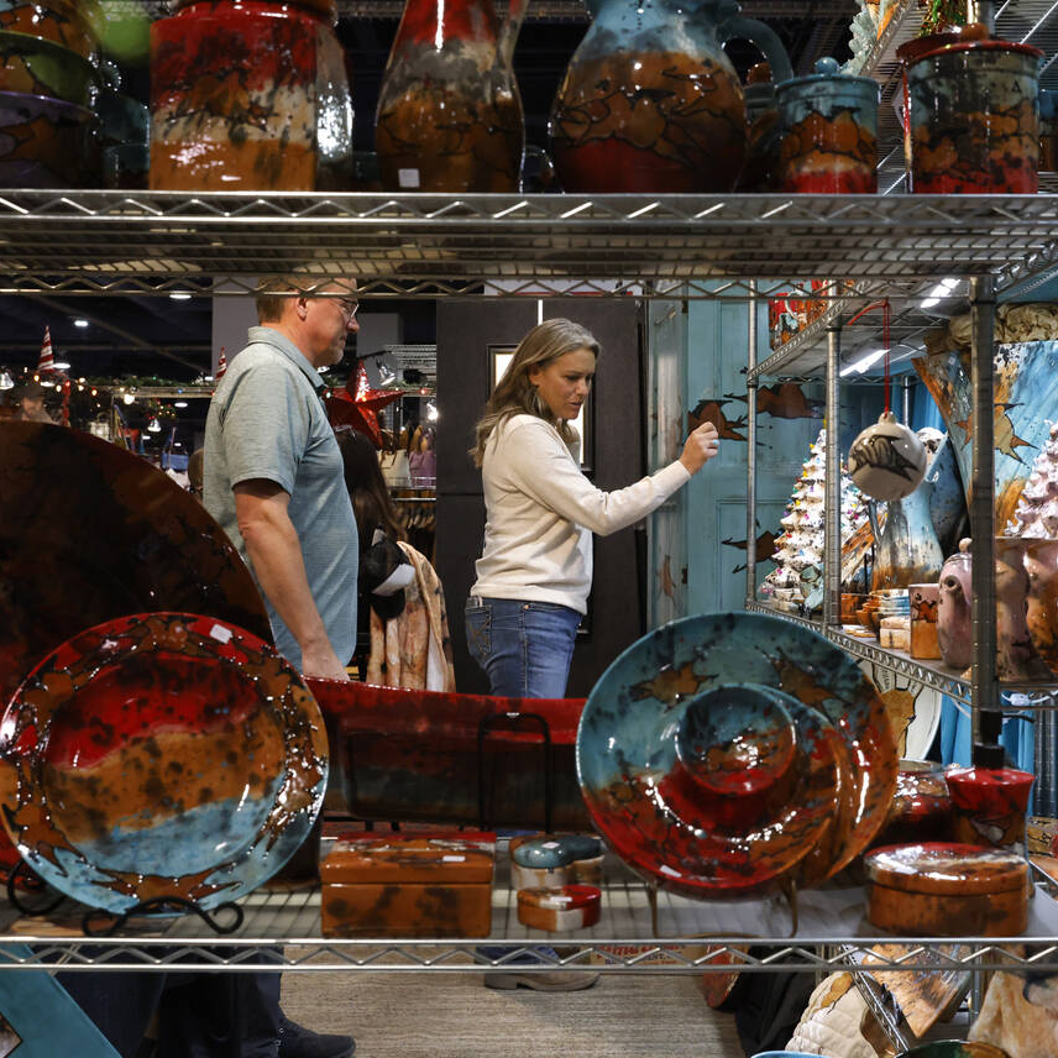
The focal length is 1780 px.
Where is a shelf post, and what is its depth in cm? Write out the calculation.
Location: (980, 534)
Endpoints: (980, 276), (985, 766)
Span in pixels = sqrt((985 - 980)**2 + (766 - 276)**2) = 490 px
Physical span ~ 51.0 cm
Distance from the camera = focal length * physical span / span in pixels = 1780 * 51.0 / 490 = 185.3 cm
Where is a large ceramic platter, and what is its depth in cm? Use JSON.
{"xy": [158, 761], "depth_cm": 159.9}
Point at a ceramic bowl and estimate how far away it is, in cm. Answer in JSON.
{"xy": [1, 140], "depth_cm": 154.1}
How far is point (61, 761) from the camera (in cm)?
157.8
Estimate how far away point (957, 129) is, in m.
1.588
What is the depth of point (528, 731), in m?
1.712
